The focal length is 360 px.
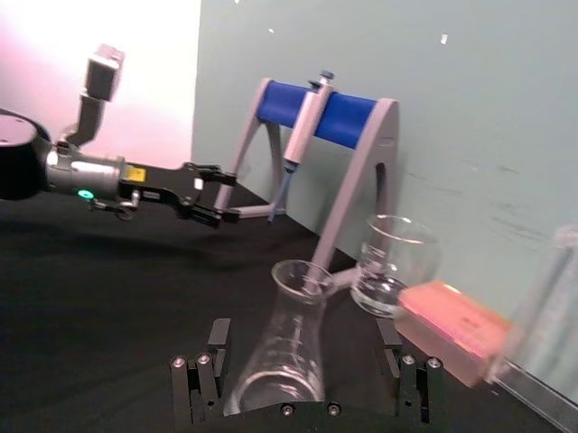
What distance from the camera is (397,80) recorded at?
1.748ft

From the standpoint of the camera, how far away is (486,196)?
1.458 ft

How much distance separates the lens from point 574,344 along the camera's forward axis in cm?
38.1

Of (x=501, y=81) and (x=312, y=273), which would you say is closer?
(x=312, y=273)

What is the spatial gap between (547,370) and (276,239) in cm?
42.7

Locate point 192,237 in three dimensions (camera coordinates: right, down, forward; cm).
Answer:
(-15.8, 3.5, 59.8)

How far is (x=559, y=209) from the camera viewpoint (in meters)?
0.383

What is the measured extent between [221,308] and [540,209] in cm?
38.7

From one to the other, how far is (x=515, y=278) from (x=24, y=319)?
550 mm

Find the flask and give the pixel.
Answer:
[287,353]

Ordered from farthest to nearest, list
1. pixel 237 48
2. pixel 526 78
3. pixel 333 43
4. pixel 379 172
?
pixel 237 48 → pixel 333 43 → pixel 379 172 → pixel 526 78

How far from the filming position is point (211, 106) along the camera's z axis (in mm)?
1041

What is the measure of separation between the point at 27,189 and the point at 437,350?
19.92 inches

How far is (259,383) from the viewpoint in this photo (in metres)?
0.260

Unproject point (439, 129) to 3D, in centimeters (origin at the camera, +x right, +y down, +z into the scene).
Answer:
(21.0, -12.0, 48.7)

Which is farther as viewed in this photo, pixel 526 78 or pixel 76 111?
pixel 76 111

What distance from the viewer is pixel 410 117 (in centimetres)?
52.1

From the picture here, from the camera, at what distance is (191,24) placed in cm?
103.8
